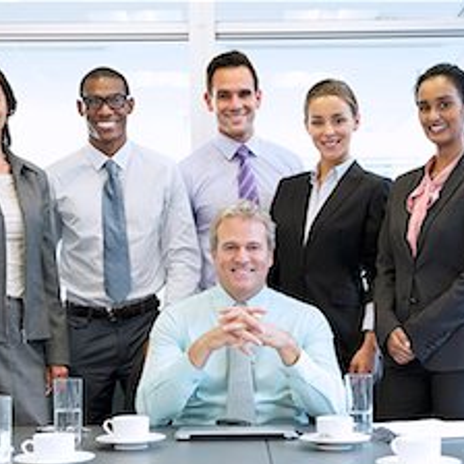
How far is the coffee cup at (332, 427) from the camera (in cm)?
221.2
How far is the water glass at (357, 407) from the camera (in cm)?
235.0
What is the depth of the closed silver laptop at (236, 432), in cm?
235.9
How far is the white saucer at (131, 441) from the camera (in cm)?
224.0
